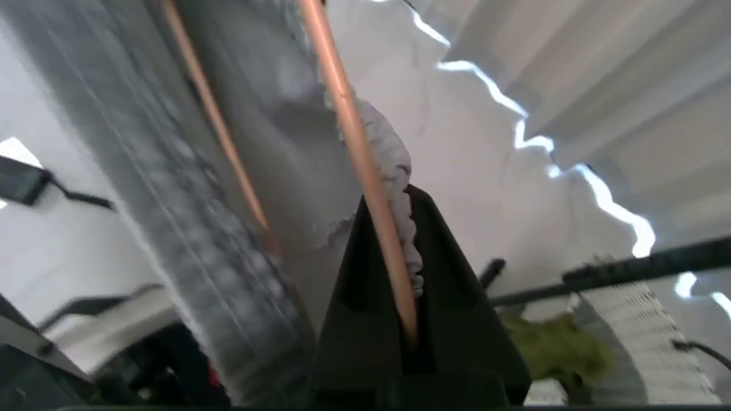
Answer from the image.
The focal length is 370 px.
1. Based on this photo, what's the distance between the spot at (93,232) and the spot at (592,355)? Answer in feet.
3.6 feet
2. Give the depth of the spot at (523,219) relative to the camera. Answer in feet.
4.1 feet
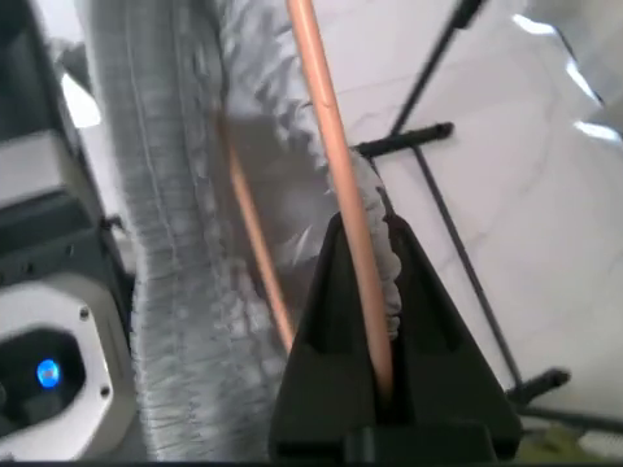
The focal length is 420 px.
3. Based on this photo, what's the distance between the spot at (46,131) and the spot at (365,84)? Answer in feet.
3.3 feet
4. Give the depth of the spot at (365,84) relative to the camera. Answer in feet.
4.0 feet
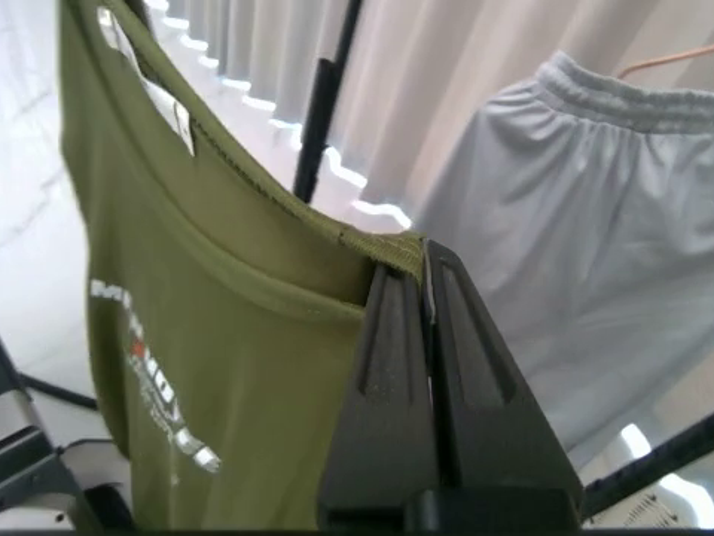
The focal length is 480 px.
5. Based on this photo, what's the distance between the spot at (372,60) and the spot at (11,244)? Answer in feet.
3.8 feet
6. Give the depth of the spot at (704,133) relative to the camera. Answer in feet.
1.4 feet
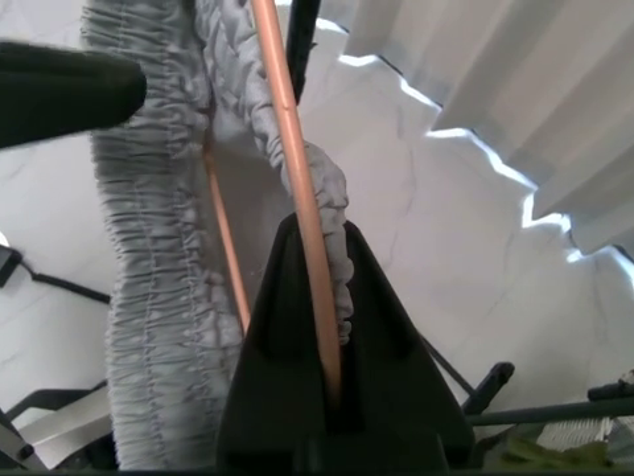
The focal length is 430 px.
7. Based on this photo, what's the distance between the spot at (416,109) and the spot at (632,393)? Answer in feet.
3.5 feet
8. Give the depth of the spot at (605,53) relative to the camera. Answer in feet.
3.4 feet
